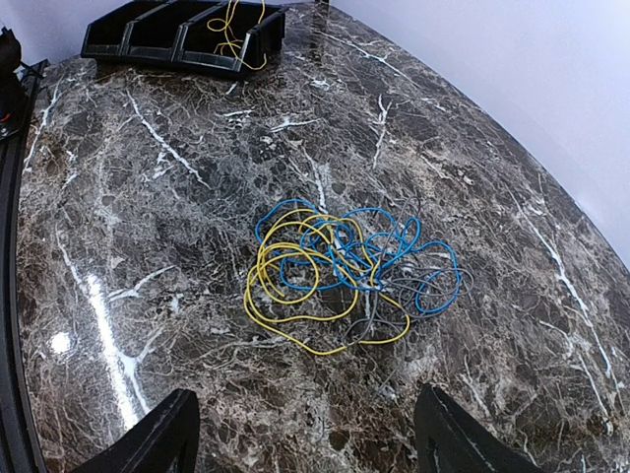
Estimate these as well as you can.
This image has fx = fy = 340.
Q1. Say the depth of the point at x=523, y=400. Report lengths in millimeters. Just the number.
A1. 241

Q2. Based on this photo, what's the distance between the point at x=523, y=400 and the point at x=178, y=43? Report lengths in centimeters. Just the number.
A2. 62.6

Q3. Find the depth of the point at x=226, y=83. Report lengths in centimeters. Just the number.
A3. 46.9

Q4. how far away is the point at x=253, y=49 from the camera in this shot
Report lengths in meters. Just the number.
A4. 0.435

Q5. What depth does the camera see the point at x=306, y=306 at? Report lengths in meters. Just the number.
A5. 0.284

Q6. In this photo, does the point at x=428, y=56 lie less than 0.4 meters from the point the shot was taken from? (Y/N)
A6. N.

